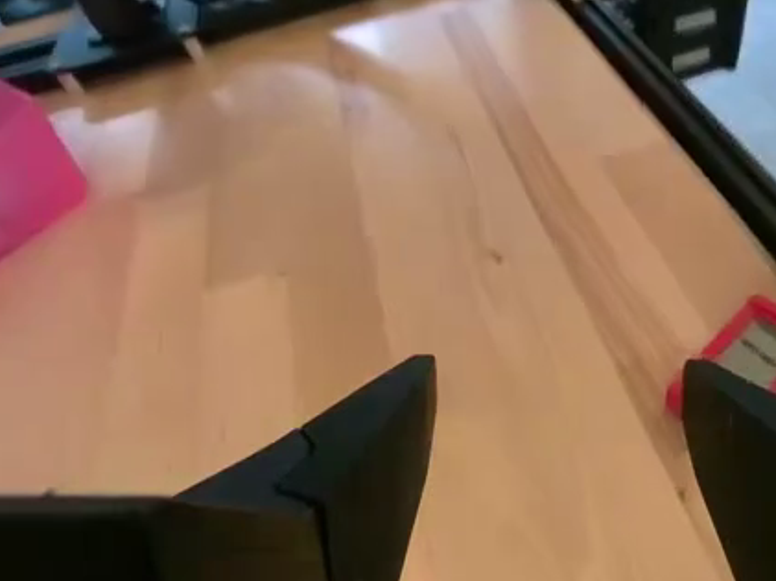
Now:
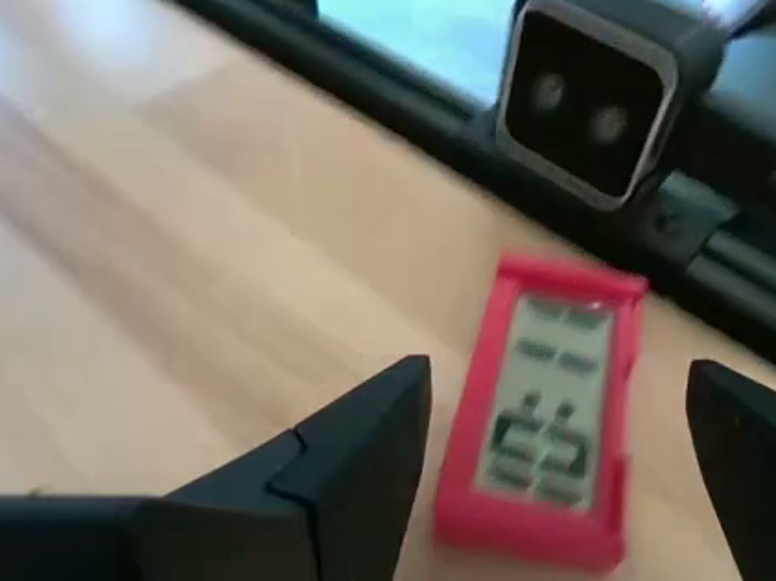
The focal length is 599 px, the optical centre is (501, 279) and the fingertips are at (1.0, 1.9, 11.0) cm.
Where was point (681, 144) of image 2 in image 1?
out of view
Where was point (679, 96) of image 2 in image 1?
out of view
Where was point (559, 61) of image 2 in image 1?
out of view
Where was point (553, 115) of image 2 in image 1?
out of view
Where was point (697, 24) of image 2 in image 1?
out of view
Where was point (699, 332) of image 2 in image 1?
out of view
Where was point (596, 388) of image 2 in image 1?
[772, 375]
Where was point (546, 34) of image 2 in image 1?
out of view
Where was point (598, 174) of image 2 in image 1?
out of view
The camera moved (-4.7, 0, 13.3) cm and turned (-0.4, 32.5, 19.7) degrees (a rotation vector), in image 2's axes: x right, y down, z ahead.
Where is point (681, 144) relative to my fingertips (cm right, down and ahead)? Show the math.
Match in image 1: out of view, so can't triangulate
Depth by eye ≈ 14.5 cm
Right of the camera = (x - centre x) * depth / focal length = (681 - 501) * 14.5 / 599 = 4.4 cm
Down from the camera = (y - centre y) * depth / focal length = (144 - 279) * 14.5 / 599 = -3.3 cm
Offset = (right, down, depth) - fingertips = (4.4, -3.3, 14.5) - (1.0, 1.9, 11.0) = (3.4, -5.2, 3.5) cm
Between the fingers? no
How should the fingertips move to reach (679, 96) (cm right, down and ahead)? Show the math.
Match in image 1: out of view, so can't triangulate
Depth by eye ≈ 13.1 cm
Right of the camera = (x - centre x) * depth / focal length = (679 - 501) * 13.1 / 599 = 3.9 cm
Down from the camera = (y - centre y) * depth / focal length = (96 - 279) * 13.1 / 599 = -4.0 cm
Offset = (right, down, depth) - fingertips = (3.9, -4.0, 13.1) - (1.0, 1.9, 11.0) = (2.9, -5.9, 2.1) cm
Between the fingers? no
